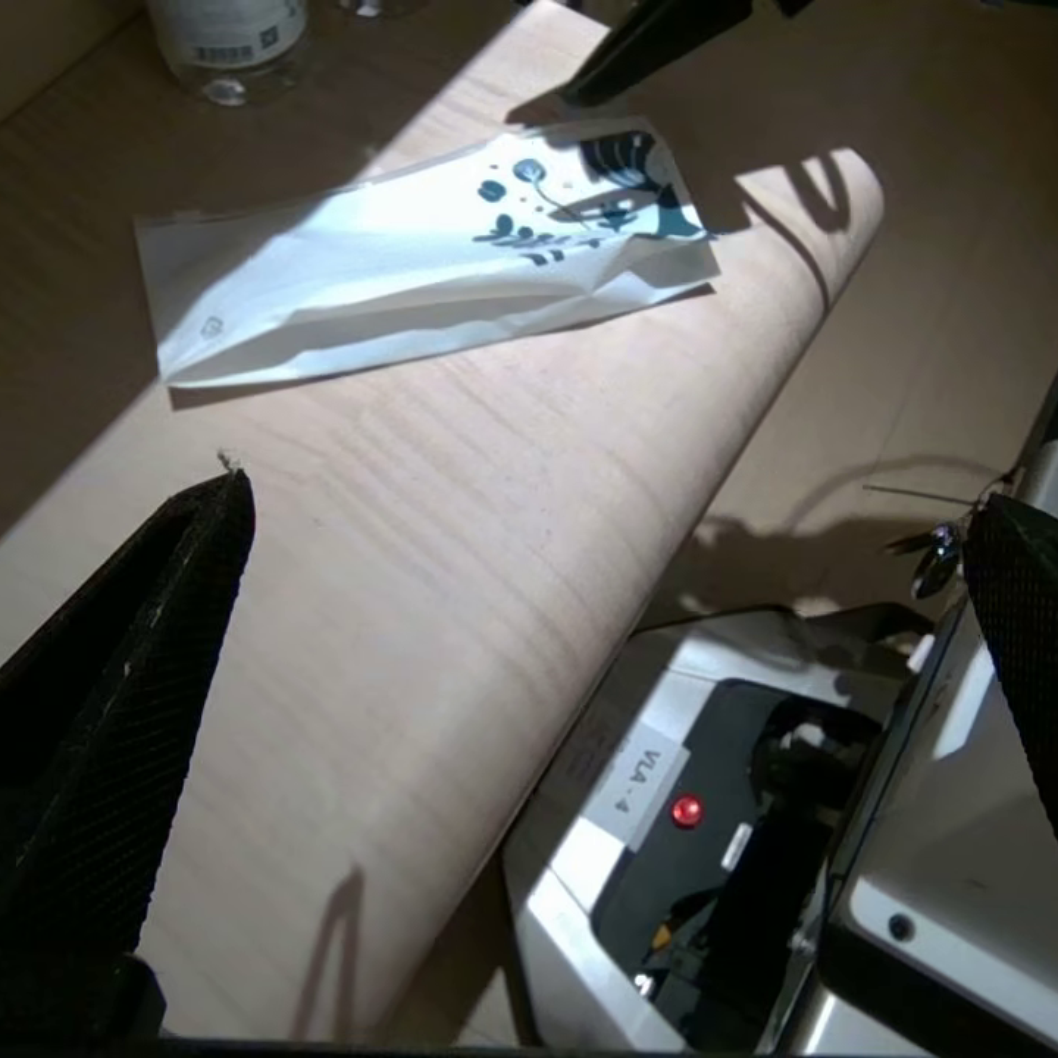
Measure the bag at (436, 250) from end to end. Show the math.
Actual size ≈ 24.5 cm
Edge pixels: (152, 310), (690, 198)
Apparent size = √((690 - 152)² + (310 - 198)²) = 550 px
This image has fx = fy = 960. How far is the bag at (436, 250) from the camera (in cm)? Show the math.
Depth = focal length × actual size / apparent size = 960 × 24.5 / 550 = 42.8 cm
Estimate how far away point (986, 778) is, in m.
0.326
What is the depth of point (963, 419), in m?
1.261
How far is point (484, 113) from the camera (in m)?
0.459
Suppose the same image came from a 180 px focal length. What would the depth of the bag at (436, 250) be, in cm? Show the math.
Depth = focal length × actual size / apparent size = 180 × 24.5 / 550 = 8.0 cm
